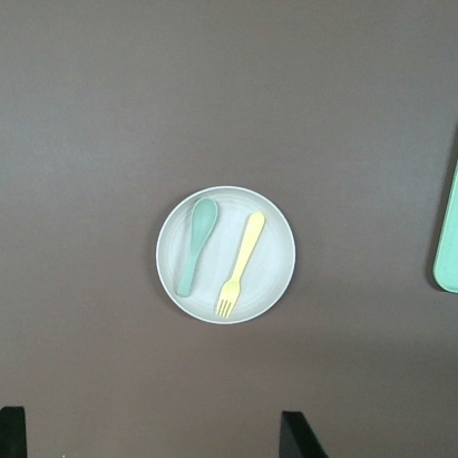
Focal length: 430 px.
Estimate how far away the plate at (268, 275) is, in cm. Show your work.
Real size ≈ 20.4 cm
Edge pixels: (156, 255), (295, 255)
Size in the image = 295 - 156 = 139 px
Distance = focal length * real size / size in the image = 430 * 20.4 / 139 = 63.1 cm
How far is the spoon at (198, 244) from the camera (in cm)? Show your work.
Real size ≈ 14.5 cm
Edge pixels: (188, 296), (207, 199)
Size in the image = sqrt((207 - 188)^2 + (296 - 199)^2) = 99 px
Distance = focal length * real size / size in the image = 430 * 14.5 / 99 = 63.0 cm
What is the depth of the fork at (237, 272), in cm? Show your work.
Real size ≈ 16.3 cm
Edge pixels: (221, 315), (260, 212)
Size in the image = sqrt((260 - 221)^2 + (315 - 212)^2) = 110 px
Distance = focal length * real size / size in the image = 430 * 16.3 / 110 = 63.7 cm
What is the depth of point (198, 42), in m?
0.600
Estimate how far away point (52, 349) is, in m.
0.666
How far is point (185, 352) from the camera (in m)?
0.664
